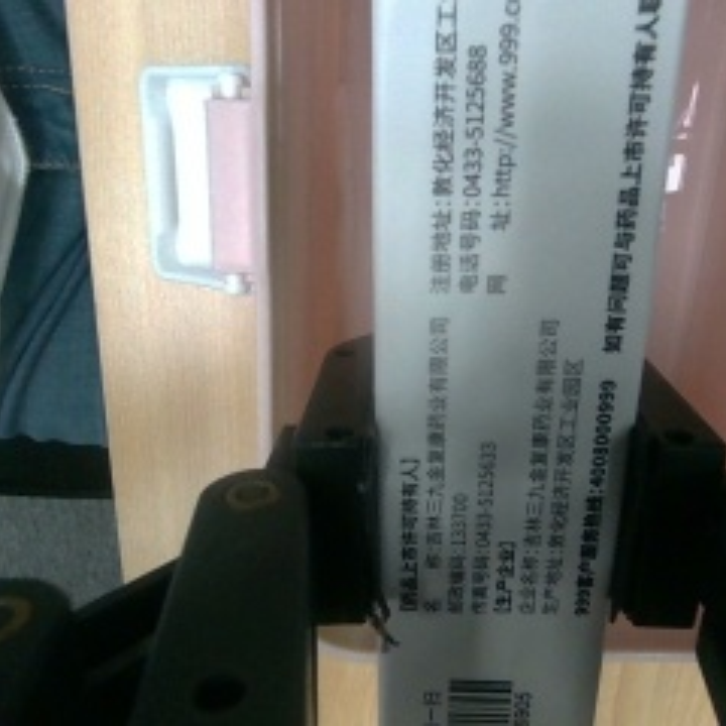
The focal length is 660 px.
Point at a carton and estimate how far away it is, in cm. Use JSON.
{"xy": [512, 228], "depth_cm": 7.0}
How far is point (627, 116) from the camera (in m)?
0.066
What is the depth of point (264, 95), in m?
0.118
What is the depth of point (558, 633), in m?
0.084
